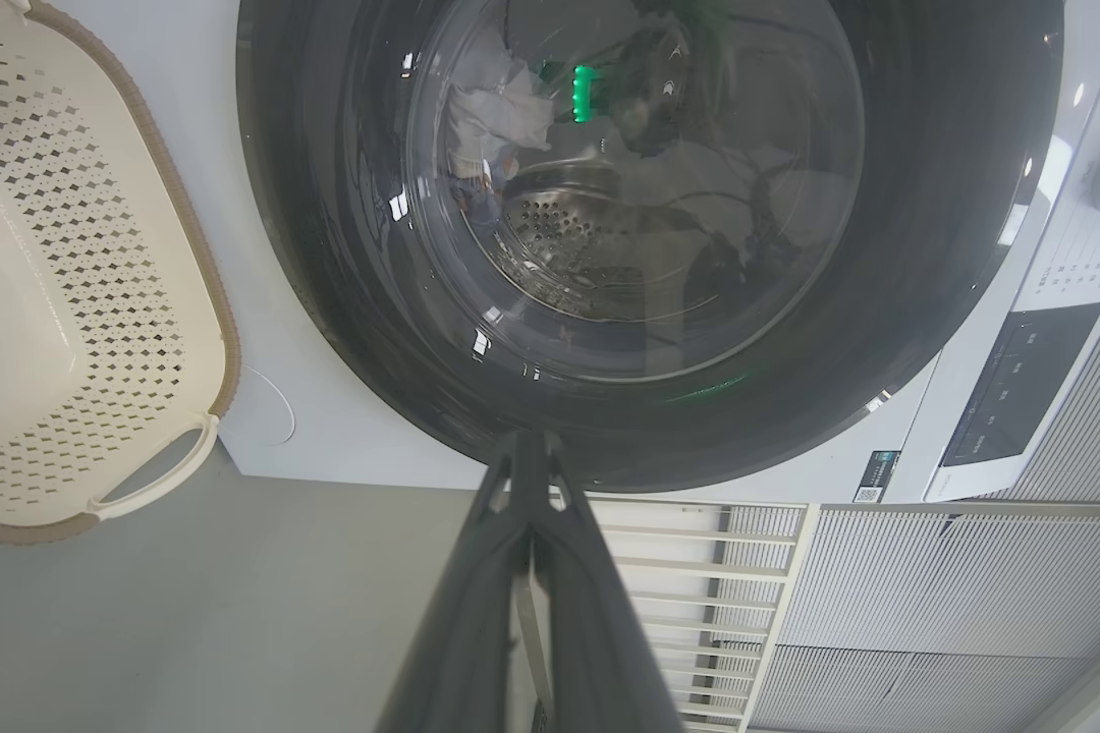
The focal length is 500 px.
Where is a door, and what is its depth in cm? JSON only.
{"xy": [932, 203], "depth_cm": 27.1}
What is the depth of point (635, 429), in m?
0.387
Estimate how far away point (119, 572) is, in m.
0.423
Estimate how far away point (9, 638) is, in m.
0.337
